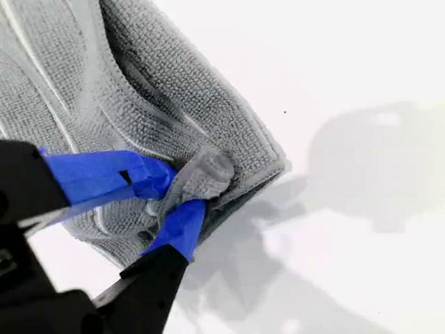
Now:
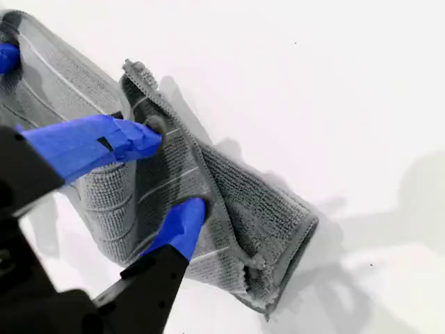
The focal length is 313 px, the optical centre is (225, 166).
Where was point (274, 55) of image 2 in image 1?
out of view
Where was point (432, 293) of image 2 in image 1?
[355, 153]
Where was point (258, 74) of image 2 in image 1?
out of view
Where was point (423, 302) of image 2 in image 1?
[344, 164]
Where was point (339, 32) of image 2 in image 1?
out of view
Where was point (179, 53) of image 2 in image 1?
out of view
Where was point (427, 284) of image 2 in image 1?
[351, 143]
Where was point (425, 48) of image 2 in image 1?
out of view
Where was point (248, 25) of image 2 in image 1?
out of view
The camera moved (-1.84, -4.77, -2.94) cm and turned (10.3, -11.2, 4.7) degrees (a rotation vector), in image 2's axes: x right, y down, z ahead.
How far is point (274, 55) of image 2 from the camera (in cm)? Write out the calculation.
Match in image 1: out of view, so can't triangulate
Depth ≈ 15.6 cm
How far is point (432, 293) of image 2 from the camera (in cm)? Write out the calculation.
Match in image 1: (355, 153)
Lens distortion: small
With the camera's turn undone = (355, 153) rotated by (-10.3, 11.2, -4.7) degrees = (436, 197)
Shift in y = 197 - 293 = -96 px
Pixels from centre = 197 - 166 = 31 px
Depth = (focal length × move down - pixels from centre × move ahead) / shift = (313 × (-4.77) - 31 × (-2.94)) / (-96) = (-1493.01 - (-91.14)) / (-96) = -1401.87 / (-96) = 14.6 cm
